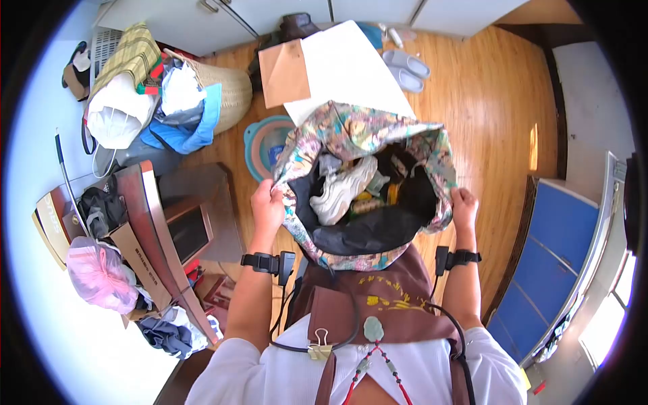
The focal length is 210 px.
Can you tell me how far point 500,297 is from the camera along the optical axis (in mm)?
1082

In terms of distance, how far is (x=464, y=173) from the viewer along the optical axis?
38.13 inches

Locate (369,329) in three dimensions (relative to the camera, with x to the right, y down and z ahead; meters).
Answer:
(0.051, 0.143, 0.202)

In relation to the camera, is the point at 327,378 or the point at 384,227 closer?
the point at 327,378

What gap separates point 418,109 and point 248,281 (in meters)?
1.04

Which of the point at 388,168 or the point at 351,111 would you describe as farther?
the point at 388,168

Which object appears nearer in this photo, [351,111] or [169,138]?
[351,111]

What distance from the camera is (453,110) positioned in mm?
880

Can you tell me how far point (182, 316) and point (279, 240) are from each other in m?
0.76

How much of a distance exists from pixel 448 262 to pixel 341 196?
349mm

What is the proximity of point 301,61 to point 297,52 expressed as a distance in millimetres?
43

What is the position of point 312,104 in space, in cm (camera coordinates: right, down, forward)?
(-4.3, -34.6, 65.8)

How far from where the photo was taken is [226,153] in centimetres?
108.5

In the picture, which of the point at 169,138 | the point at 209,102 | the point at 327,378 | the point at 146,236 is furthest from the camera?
the point at 169,138

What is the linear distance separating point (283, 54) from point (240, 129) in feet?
1.84

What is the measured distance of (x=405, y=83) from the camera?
32.69 inches

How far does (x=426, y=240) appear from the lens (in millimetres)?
1115

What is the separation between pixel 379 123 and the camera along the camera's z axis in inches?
19.39

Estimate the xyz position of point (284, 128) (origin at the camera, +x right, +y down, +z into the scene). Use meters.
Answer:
(-0.204, -0.379, 0.979)

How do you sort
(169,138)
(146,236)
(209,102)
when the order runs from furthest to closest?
(169,138) → (209,102) → (146,236)

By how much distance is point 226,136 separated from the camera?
1044mm

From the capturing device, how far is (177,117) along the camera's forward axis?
54.2cm

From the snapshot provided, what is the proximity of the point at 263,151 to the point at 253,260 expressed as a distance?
0.77 metres
